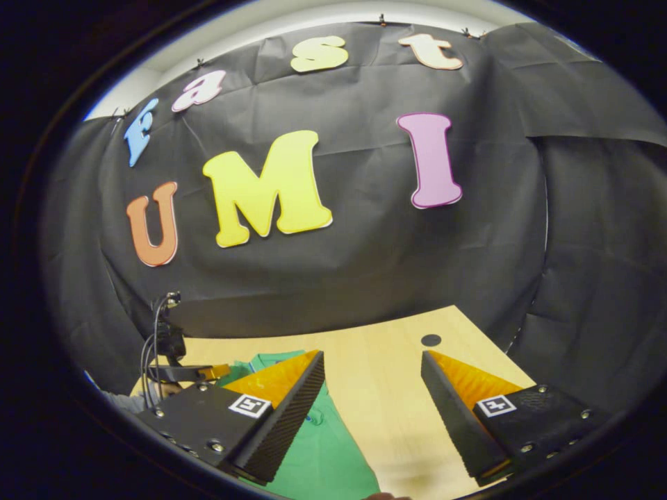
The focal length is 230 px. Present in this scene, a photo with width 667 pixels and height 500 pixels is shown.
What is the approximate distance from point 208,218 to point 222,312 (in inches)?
13.29

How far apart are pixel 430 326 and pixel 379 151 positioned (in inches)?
22.44

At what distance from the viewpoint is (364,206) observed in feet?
1.847

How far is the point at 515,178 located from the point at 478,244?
0.962ft

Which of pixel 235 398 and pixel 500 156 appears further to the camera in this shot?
pixel 500 156

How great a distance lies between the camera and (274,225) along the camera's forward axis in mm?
589

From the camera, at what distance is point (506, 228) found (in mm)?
537

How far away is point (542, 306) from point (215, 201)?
1.196 metres

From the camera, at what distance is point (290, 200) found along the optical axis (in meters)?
0.573

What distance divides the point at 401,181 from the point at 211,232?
1.853ft

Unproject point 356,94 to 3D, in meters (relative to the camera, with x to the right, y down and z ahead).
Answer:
(0.040, -0.530, 0.512)

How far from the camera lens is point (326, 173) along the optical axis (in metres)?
0.556

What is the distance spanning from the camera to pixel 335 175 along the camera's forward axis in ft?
1.823

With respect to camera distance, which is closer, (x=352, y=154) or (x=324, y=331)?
(x=352, y=154)

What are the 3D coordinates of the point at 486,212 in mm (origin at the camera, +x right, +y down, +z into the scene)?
(444, -131, 540)

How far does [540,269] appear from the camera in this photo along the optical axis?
1.773ft

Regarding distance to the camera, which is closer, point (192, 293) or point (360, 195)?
point (360, 195)

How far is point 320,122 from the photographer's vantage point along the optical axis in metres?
0.533

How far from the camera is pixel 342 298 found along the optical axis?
2.058 feet

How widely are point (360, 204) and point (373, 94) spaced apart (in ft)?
1.327

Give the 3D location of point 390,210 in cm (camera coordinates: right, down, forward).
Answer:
(14.6, -11.7, 55.8)
